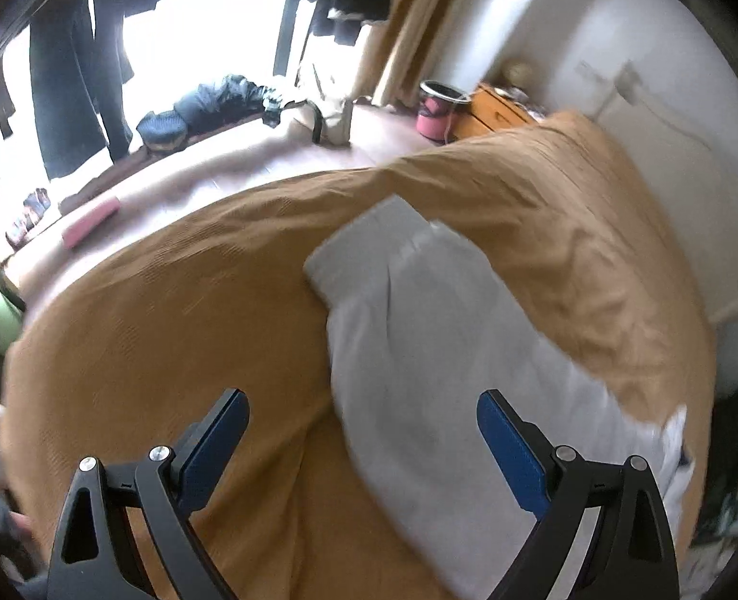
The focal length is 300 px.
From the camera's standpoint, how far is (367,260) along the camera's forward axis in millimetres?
196

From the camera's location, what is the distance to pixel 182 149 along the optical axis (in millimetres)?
726

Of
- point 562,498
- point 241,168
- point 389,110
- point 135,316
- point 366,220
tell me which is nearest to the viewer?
point 562,498

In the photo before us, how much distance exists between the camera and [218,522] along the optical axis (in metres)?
0.123

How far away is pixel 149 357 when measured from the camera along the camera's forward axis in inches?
5.45

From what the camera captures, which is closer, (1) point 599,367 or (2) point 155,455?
(2) point 155,455

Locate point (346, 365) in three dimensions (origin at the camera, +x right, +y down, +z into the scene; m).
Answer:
(-0.014, 0.042, 0.184)

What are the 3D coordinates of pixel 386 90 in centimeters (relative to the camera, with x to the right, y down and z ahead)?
(10.2, -115.5, 132.5)

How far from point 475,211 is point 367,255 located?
0.637 feet

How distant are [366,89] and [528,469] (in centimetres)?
180.0

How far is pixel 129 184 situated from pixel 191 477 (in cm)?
115.5

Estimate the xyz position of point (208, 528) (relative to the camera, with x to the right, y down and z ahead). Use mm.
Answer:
(-97, 138, 118)

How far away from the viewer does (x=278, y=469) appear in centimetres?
15.4

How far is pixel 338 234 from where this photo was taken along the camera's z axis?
0.202 m

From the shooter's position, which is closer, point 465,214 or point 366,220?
point 366,220

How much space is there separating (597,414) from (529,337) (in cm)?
13.0

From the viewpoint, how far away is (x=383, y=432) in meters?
0.178

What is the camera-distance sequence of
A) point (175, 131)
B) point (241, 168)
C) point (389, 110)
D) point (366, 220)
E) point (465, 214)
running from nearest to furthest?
point (366, 220)
point (465, 214)
point (175, 131)
point (241, 168)
point (389, 110)

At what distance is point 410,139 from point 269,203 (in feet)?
4.171

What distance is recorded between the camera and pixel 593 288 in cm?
38.4

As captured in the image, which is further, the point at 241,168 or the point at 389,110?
the point at 389,110

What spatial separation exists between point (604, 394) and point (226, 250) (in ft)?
1.325

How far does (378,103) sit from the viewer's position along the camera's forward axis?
4.497 ft
